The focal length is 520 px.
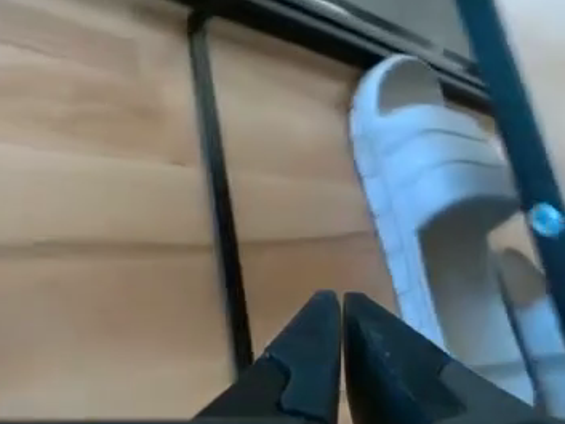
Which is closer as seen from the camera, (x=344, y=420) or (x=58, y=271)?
(x=58, y=271)

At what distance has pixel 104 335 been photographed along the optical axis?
20.1cm

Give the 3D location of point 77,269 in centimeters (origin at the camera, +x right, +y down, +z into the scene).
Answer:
(-8.0, 2.3, 20.4)

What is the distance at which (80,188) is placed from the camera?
8.57 inches

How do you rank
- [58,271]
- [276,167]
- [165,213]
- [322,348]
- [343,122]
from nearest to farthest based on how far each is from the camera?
[322,348]
[58,271]
[165,213]
[276,167]
[343,122]

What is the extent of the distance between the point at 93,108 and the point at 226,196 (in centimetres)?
7.5

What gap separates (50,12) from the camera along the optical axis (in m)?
0.242

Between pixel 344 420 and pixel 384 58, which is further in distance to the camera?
pixel 384 58

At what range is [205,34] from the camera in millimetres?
306

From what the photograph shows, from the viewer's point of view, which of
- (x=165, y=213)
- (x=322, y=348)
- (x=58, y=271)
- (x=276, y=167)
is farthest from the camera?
(x=276, y=167)

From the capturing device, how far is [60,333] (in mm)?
190

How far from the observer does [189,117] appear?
0.272 metres

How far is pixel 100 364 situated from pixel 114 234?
2.11 inches

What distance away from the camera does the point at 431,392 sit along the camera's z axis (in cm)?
6.3

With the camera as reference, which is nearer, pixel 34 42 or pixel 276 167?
pixel 34 42

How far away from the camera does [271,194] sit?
0.289 m

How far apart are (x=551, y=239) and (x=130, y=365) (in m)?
0.159

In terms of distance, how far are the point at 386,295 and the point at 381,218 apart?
0.050 metres

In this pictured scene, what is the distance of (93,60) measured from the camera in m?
0.246

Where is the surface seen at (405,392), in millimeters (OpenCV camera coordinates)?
(15, 23, 64)

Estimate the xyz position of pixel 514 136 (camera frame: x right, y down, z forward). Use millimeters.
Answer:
(79, -26, 174)

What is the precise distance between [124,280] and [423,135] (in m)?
0.205

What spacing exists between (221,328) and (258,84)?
15.6cm
